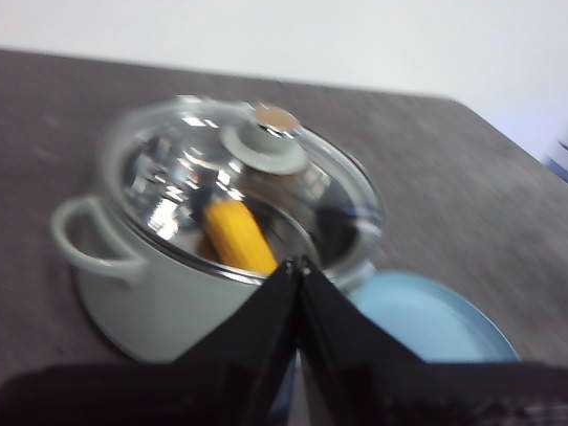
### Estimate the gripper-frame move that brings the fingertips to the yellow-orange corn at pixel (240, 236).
Left 2.0 in, down 4.9 in, forward 10.1 in

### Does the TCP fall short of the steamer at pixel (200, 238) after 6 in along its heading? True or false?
True

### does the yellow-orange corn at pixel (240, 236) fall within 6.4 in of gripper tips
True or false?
False

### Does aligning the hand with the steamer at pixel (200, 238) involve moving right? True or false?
False

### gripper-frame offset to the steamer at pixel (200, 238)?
Left 3.5 in, down 5.4 in, forward 11.0 in

